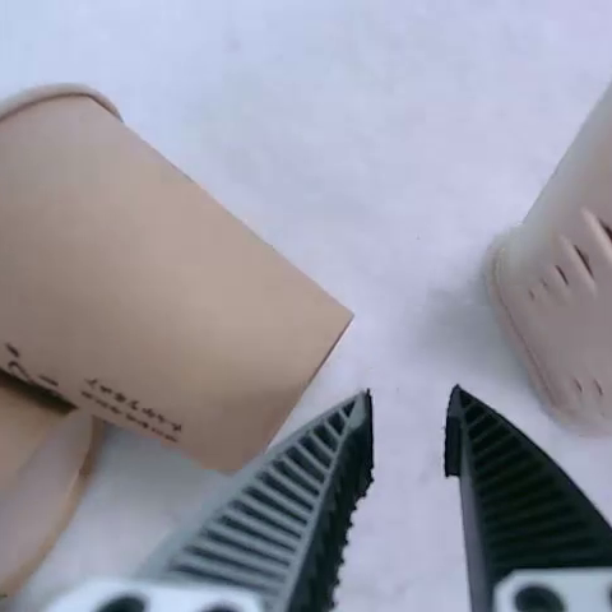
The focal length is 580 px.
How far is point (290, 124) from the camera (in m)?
0.182
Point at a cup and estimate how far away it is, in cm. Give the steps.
Pixel: (139, 282)
Endpoints: (39, 385), (206, 192)
Size in pixels = √((206 − 39)² + (385 − 192)²) = 255 px
Physical size ≈ 5.7 cm
Depth = focal length × physical size / size in pixels = 580 × 5.7 / 255 = 13.0 cm
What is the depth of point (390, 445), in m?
0.175
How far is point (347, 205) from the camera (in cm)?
18.0
